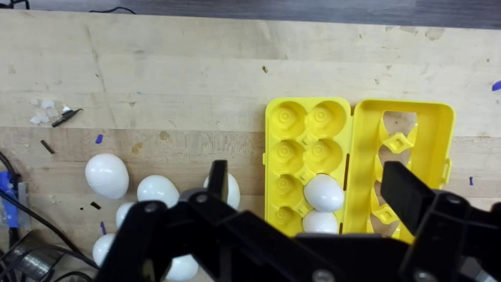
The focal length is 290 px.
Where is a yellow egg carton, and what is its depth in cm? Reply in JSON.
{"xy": [326, 140], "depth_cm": 37.1}
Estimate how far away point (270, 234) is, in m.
0.09
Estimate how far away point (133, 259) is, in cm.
8.2
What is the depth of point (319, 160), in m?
0.39
